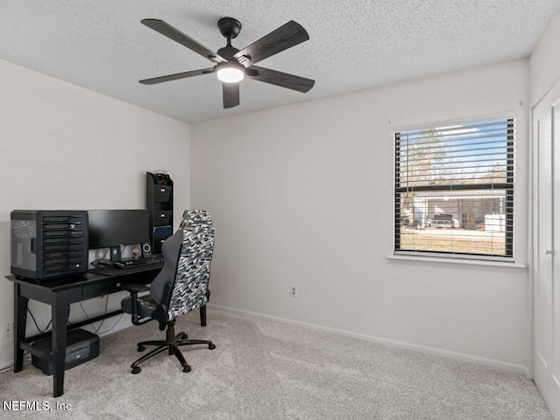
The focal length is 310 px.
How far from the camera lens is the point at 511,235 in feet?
8.22

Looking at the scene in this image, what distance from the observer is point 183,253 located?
2429mm

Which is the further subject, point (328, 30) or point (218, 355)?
point (218, 355)

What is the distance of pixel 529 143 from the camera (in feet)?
7.80

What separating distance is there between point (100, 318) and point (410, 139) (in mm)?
3490

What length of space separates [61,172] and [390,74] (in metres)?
3.15

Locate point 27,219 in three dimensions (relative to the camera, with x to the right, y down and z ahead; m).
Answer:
(-1.94, 0.07, 2.40)

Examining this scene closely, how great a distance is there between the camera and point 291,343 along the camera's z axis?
3.02 meters

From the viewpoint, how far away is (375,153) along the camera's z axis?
9.87 ft

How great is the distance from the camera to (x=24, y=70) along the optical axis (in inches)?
105

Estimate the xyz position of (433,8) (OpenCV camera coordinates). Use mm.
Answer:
(913, -1195, 1824)

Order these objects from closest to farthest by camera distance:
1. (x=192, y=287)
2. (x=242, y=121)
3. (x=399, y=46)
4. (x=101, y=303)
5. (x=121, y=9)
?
(x=121, y=9), (x=399, y=46), (x=192, y=287), (x=101, y=303), (x=242, y=121)

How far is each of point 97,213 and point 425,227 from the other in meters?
3.14

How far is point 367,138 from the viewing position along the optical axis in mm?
3049

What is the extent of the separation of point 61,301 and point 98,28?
6.28 ft

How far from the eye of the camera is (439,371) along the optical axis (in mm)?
2473

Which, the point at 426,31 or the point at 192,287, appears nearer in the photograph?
the point at 426,31

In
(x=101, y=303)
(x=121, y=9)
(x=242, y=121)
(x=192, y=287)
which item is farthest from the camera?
(x=242, y=121)

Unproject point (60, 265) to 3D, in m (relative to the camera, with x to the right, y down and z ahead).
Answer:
(-1.72, 0.44, 2.45)

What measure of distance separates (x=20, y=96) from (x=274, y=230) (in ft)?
8.65

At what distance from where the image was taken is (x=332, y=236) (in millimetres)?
3255

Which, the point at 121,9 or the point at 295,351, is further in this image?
the point at 295,351

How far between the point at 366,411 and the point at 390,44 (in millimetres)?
2527
